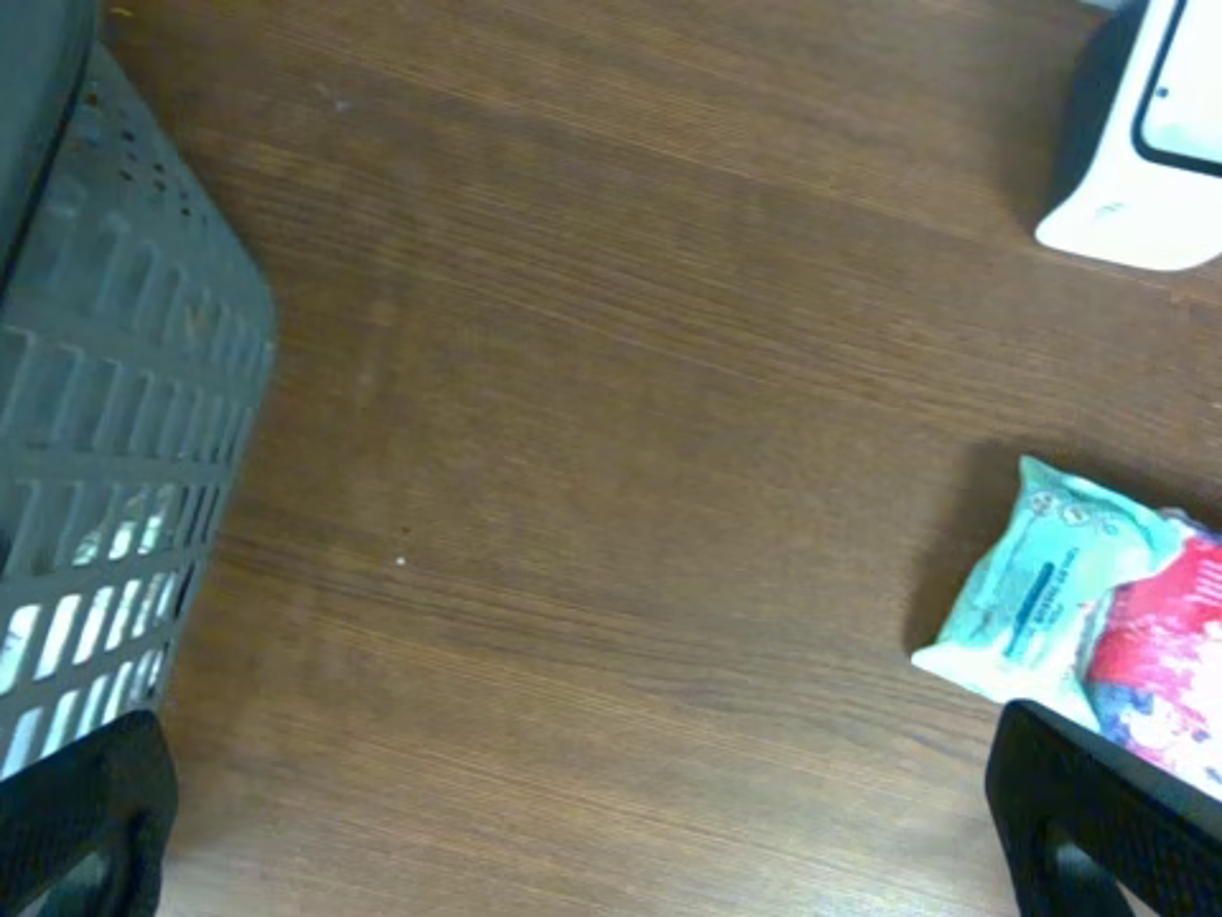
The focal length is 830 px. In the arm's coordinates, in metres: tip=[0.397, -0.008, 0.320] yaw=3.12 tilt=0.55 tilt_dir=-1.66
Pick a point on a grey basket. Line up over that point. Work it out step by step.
Grey basket: pixel (34, 360)
Where the gripper would land: (562, 584)
Gap right in the picture ≈ -0.128 m
Gap up in the picture ≈ 0.066 m
Picture right, in the arm's axes = (cos(yaw), sin(yaw)) = (cos(3.12), sin(3.12)) = (-1.000, 0.022)
Picture up, in the arm's axes = (-sin(yaw), cos(yaw)) = (-0.022, -1.000)
Move = gap right · picture right + gap up · picture up = -0.128 · (-1.000, 0.022) + 0.066 · (-0.022, -1.000) = (0.127, -0.069) m
Target = tip + move = (0.397, -0.008) + (0.127, -0.069) = (0.524, -0.077) m
Distance to move = √(0.127² + (-0.069)²) = 0.145 m
Lined up already (within 0.02 m)? 0.145 ≥ 0.02, so no
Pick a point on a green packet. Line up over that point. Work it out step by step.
Green packet: pixel (1085, 543)
Where the gripper would land: (562, 584)
Gap right in the picture ≈ 0.251 m
Gap up in the picture ≈ 0.022 m
Picture right, in the arm's axes = (cos(yaw), sin(yaw)) = (cos(3.12), sin(3.12)) = (-1.000, 0.022)
Picture up, in the arm's axes = (-sin(yaw), cos(yaw)) = (-0.022, -1.000)
Move = gap right · picture right + gap up · picture up = 0.251 · (-1.000, 0.022) + 0.022 · (-0.022, -1.000) = (-0.251, -0.016) m
Target = tip + move = (0.397, -0.008) + (-0.251, -0.016) = (0.146, -0.024) m
Distance to move = √((-0.251)² + (-0.016)²) = 0.252 m
Lined up already (within 0.02 m)? 0.252 ≥ 0.02, so no
